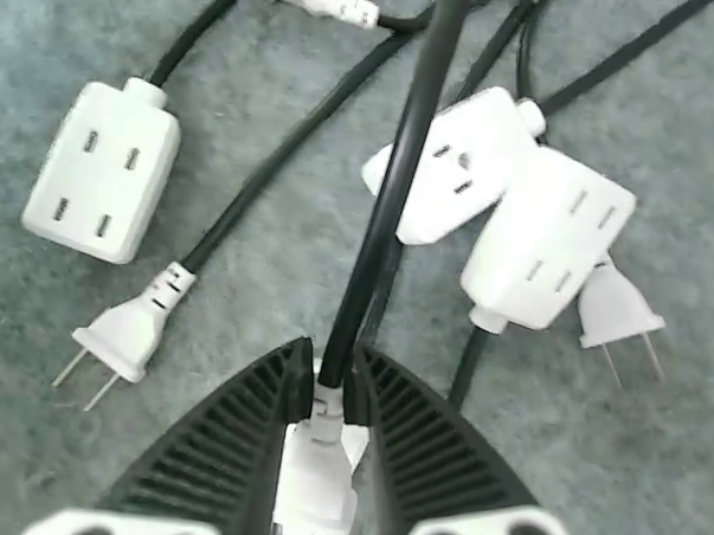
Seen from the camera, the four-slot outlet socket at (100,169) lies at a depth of 16.2 cm.
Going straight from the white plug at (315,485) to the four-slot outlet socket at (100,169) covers 11.0 cm.
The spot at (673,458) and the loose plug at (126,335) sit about 18.4 cm from each other.
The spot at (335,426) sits 12.9 cm from the camera.
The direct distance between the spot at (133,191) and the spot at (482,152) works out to 10.5 cm.
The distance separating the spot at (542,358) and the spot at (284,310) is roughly 8.8 cm.
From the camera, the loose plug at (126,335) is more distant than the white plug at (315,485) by 4.0 cm.
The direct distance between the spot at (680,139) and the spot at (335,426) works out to 15.1 cm.
